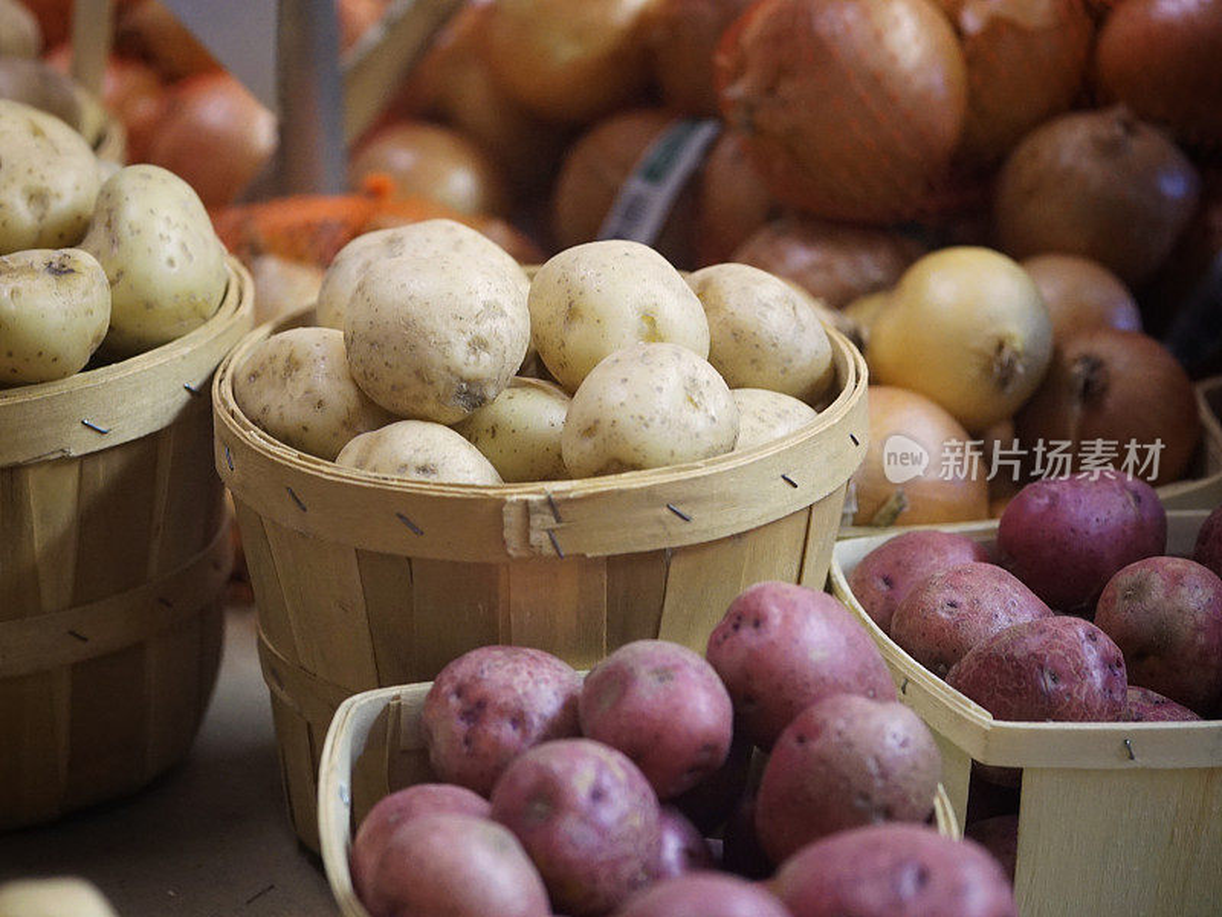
approx. length of the red potato at column 845, row 772 (inches) ... 2
approx. length of the small wooden berry basket at column 510, row 557 (inches) ... 8
approx. length of the pile of potato at column 504, row 326 (inches) ... 8
width of the onion at column 1095, row 193 in scene (inches) ... 3
nearer the camera, the pile of potato at column 504, row 326 or the red potato at column 845, row 772 ... red potato
